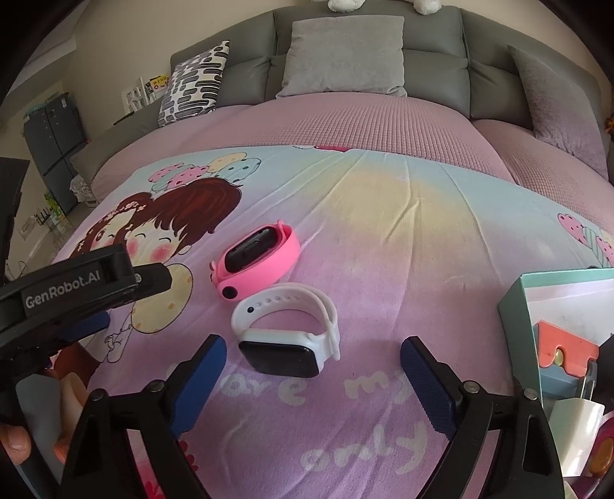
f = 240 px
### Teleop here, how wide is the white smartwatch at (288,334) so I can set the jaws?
Around 5 cm, I'd say.

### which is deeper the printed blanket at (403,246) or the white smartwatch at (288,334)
The printed blanket is farther.

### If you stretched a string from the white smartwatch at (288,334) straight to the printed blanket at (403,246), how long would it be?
Straight line: 10 cm.

